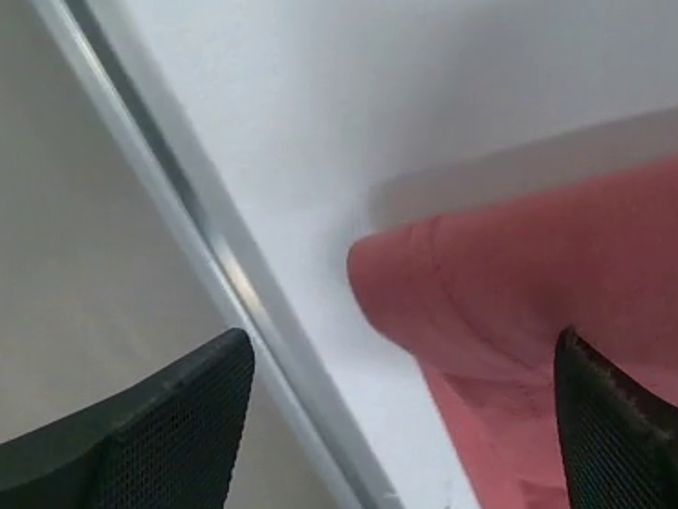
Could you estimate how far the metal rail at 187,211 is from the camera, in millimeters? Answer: About 214 millimeters from the camera.
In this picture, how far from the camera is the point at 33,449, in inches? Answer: The camera is 3.6 inches from the point at 33,449.
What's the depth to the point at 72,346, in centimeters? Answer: Maybe 21.4 centimeters.
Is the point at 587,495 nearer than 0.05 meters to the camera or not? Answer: no
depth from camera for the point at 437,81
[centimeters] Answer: About 14.2 centimeters.
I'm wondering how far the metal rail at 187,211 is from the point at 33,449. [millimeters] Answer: About 128 millimeters, straight-line.
